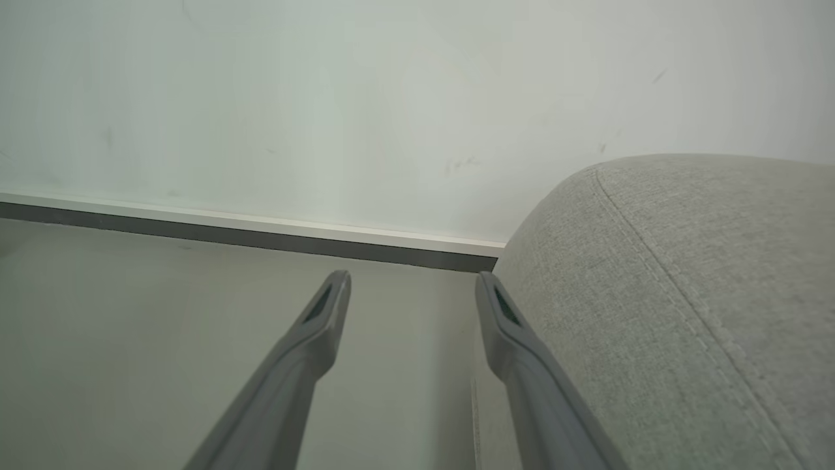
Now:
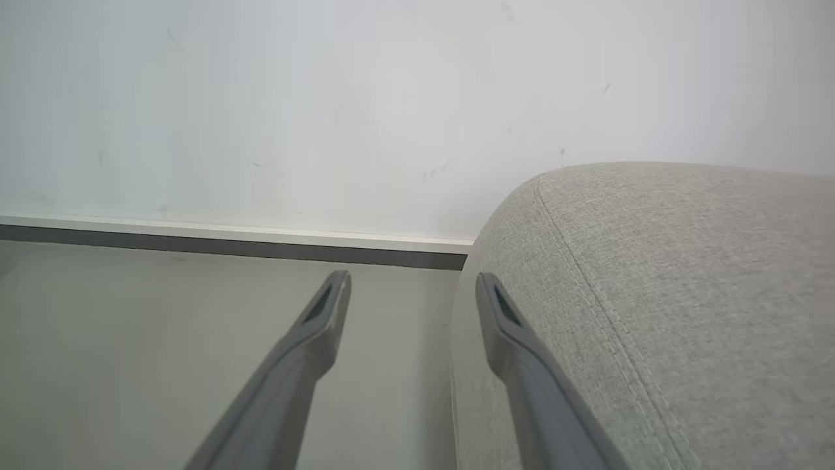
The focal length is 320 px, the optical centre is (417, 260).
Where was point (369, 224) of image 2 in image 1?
[386, 219]
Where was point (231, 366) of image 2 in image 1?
[231, 365]
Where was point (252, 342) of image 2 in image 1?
[255, 340]
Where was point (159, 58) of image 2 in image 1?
[170, 30]
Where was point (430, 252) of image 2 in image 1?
[450, 252]
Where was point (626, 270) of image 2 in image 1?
[744, 287]
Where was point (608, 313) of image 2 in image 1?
[726, 346]
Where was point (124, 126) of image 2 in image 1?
[132, 103]
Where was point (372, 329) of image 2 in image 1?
[384, 332]
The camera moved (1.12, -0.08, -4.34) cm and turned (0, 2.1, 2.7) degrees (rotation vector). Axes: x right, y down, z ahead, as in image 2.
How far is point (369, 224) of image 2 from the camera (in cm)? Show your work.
Same point in image 1: (386, 219)
Lens distortion: small
Corrected for the turn = (386, 219) rotated by (0, -2.1, -2.7) degrees = (372, 221)
Parallax in x = 372 - 369 = 3 px, too small to triangulate
Estimated depth ≈ 59.1 cm
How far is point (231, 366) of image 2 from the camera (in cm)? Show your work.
Same point in image 1: (231, 365)
Lens distortion: small
Corrected for the turn = (231, 365) rotated by (0, -2.1, -2.7) degrees = (220, 376)
Parallax in x = 220 - 231 = -11 px
Pixels from centre = 220 - 417 = -197 px
Depth = (focal length · move right - pixels from centre · move ahead) / parallax = (320 · 1.12 - (-197) · (-4.34)) / (-11) = (358.4 - 854.98) / (-11) = -496.58 / (-11) = 45.1 cm
